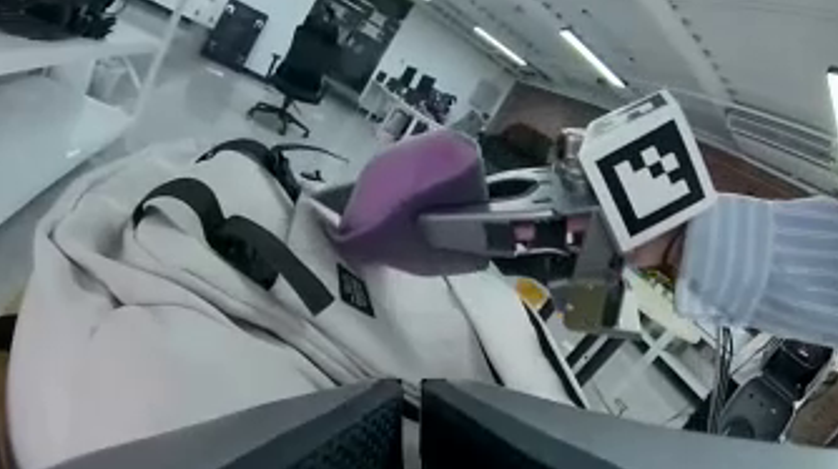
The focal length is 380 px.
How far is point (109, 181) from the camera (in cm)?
19.1
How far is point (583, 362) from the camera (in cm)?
204.1
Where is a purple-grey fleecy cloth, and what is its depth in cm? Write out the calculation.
Location: (427, 174)
Edge pixels: (348, 199), (484, 205)
Size in the image = sqrt((484 - 348)^2 + (205 - 199)^2) = 136 px
Physical size: about 10.2 cm
Distance from the camera = focal length * physical size / size in the image = 380 * 10.2 / 136 = 28.5 cm
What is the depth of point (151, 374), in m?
0.117
